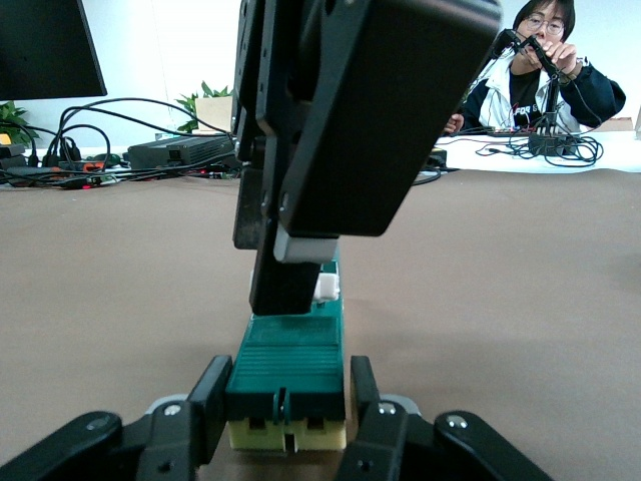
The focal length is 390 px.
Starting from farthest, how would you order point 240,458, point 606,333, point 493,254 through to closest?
point 493,254 → point 606,333 → point 240,458

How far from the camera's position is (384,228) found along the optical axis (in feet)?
0.388

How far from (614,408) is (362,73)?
174mm

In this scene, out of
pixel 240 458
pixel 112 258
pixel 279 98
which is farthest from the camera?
pixel 112 258

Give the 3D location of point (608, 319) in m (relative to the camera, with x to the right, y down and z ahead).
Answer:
(0.167, 0.043, 0.225)

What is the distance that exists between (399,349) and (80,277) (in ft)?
0.848

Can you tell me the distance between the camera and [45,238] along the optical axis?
40.3 centimetres

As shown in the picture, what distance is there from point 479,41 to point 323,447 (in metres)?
0.139

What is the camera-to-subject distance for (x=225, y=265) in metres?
0.321

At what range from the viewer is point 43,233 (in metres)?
0.418

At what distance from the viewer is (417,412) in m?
0.150

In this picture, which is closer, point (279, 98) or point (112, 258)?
point (279, 98)

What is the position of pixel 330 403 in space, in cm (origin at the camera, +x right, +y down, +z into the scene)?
(0.2, 5.6, 13.8)

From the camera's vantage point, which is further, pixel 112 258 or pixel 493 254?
pixel 112 258

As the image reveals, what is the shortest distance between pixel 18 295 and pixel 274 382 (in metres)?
0.250

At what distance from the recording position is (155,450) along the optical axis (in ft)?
0.296

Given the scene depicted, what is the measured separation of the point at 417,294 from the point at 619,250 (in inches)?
7.59

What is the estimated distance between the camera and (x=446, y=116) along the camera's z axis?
95 mm

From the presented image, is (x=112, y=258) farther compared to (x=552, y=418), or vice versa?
(x=112, y=258)

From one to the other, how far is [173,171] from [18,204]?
22.5cm

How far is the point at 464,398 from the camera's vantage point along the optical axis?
171 mm

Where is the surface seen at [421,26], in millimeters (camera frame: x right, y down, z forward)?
(20, -45, 80)

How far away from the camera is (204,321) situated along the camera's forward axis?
24.1 centimetres
